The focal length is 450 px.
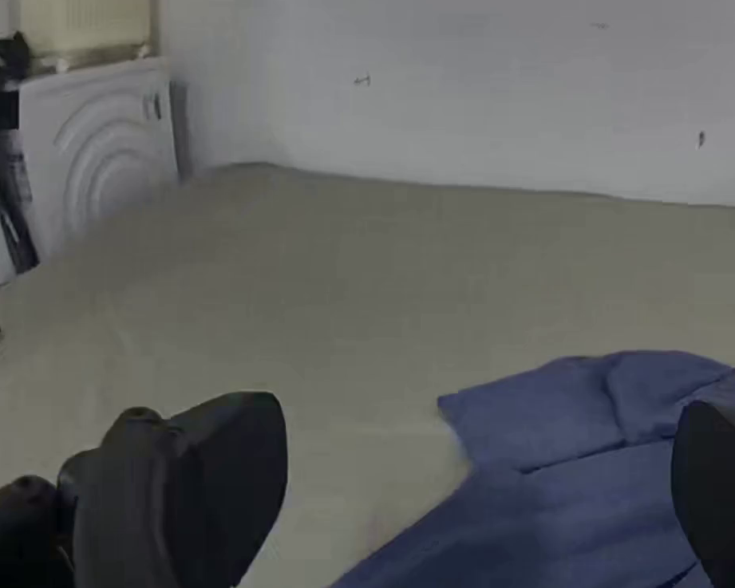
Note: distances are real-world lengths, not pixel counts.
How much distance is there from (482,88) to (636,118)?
1.436 feet

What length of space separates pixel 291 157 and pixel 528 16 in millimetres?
810

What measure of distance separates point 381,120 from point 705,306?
961mm

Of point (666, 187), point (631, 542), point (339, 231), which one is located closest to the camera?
point (631, 542)

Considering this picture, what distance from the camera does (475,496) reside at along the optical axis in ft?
1.215

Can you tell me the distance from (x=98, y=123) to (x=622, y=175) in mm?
1411

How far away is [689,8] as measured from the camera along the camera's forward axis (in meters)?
0.790

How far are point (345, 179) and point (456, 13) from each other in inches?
21.41

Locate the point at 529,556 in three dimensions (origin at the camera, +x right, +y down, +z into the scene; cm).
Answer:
(11.3, 21.7, 31.4)

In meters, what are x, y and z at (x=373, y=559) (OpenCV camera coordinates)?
(-0.007, 0.213, 0.331)

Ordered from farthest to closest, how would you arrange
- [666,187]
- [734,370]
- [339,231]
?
[666,187] → [339,231] → [734,370]

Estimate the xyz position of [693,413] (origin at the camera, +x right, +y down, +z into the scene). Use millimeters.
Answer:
(74, 33, 87)

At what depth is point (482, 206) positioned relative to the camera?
1017mm

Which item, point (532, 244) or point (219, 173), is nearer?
point (532, 244)

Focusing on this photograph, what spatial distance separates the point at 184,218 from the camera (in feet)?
3.218

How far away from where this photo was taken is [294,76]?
1227mm

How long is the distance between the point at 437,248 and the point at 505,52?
614mm

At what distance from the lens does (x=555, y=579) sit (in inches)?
11.53

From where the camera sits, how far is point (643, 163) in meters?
1.045

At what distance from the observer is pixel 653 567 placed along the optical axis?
27.6 centimetres

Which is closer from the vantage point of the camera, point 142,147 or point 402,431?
point 402,431

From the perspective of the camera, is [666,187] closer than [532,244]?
No

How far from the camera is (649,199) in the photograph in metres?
1.088
